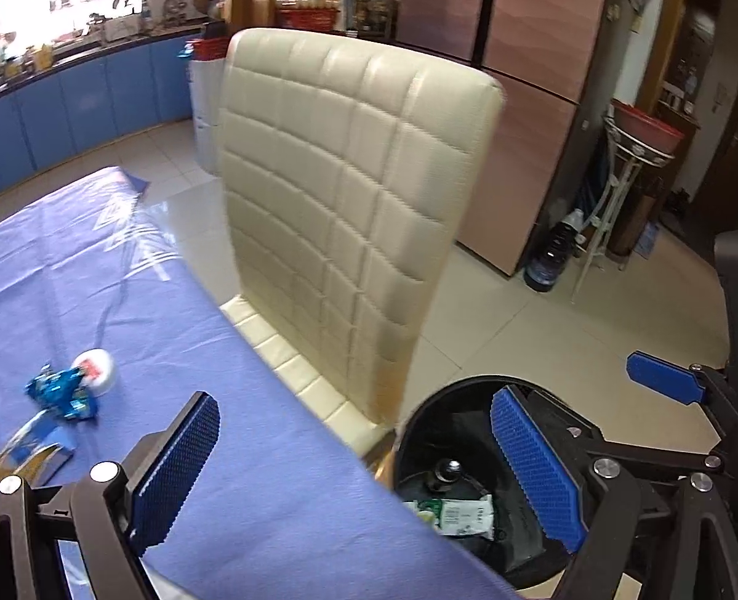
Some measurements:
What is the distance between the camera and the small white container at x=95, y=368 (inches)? It's 9.4 in away.
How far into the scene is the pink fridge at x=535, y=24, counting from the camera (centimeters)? About 91.8 cm.
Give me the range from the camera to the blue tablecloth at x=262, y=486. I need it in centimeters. Estimated at 21.6 cm.
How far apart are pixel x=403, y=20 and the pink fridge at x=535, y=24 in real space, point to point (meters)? It's about 0.591 m.
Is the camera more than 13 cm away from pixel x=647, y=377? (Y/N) Y
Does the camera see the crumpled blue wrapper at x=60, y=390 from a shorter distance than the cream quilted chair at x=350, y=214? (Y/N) Y
